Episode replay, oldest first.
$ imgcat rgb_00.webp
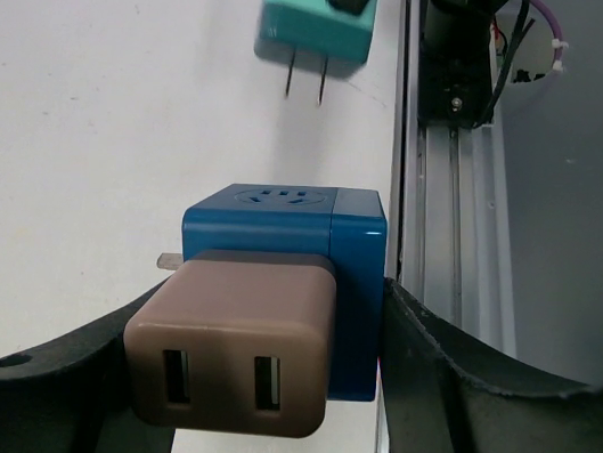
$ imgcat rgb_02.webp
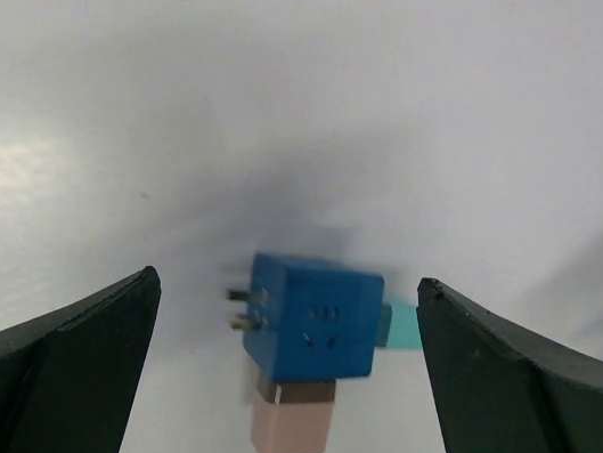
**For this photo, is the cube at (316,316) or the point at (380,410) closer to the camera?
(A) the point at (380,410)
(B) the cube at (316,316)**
(B) the cube at (316,316)

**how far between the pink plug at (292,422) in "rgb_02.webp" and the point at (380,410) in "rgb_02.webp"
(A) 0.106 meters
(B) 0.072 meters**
(A) 0.106 meters

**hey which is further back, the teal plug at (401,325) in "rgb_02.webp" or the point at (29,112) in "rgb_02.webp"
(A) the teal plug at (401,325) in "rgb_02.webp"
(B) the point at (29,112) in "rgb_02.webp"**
(A) the teal plug at (401,325) in "rgb_02.webp"

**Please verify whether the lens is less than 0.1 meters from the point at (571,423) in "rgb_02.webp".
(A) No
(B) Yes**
(B) Yes

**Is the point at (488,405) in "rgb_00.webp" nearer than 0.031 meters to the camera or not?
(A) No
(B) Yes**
(A) No

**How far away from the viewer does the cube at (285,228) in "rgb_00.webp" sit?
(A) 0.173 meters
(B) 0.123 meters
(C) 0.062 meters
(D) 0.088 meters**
(B) 0.123 meters

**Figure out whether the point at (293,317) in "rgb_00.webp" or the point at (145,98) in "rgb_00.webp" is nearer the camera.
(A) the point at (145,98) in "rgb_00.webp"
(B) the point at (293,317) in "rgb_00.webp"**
(B) the point at (293,317) in "rgb_00.webp"

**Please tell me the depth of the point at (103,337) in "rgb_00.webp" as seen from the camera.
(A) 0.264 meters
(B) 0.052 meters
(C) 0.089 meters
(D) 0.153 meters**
(C) 0.089 meters

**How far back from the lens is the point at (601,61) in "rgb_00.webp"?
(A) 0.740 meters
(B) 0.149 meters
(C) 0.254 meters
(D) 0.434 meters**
(D) 0.434 meters

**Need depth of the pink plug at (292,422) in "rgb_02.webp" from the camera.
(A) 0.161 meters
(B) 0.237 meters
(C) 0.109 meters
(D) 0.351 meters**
(B) 0.237 meters

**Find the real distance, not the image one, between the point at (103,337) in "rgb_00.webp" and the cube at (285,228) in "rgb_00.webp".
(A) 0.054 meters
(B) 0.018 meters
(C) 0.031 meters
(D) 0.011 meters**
(A) 0.054 meters

